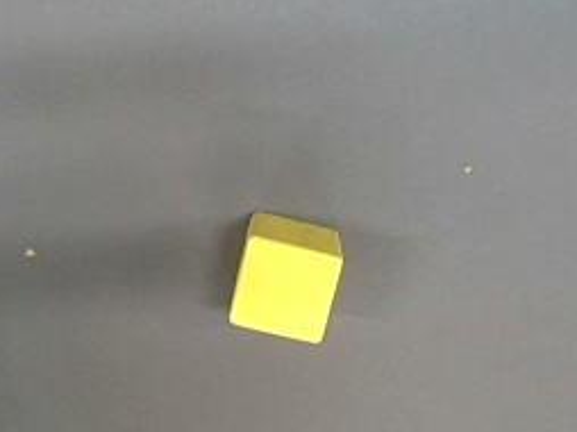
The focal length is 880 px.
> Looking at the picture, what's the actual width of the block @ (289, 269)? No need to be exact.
5 cm
